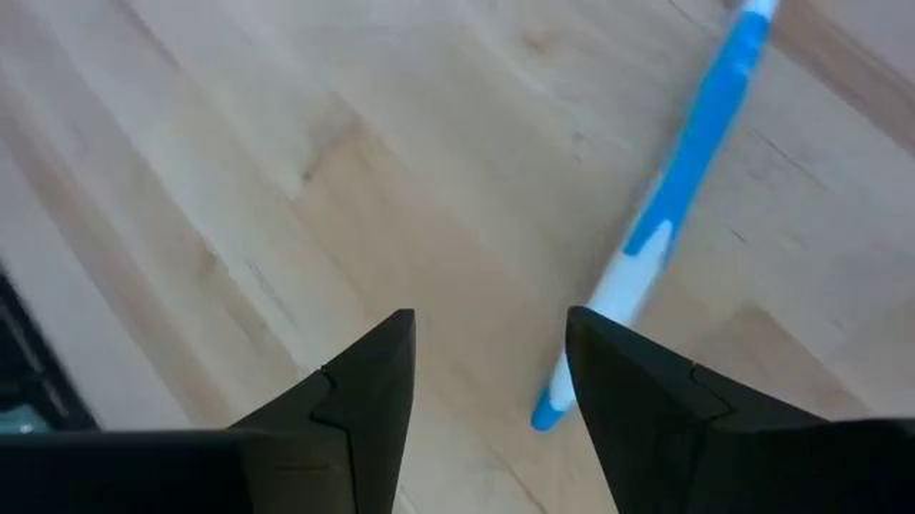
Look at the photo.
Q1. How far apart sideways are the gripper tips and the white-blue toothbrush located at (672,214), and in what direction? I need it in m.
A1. Estimate: 0.043 m to the right.

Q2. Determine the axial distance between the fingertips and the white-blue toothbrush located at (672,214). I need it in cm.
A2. Still 1.5 cm.

